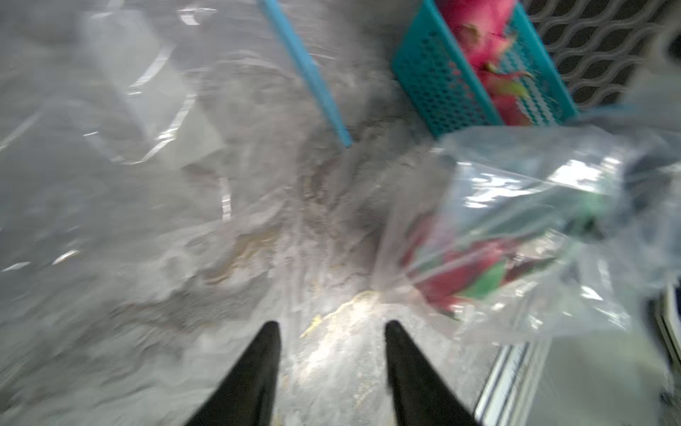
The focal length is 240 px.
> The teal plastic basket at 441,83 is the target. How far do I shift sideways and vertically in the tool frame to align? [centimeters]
14.1 cm right; 7.6 cm up
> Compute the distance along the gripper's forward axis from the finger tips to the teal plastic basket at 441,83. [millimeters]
287 mm
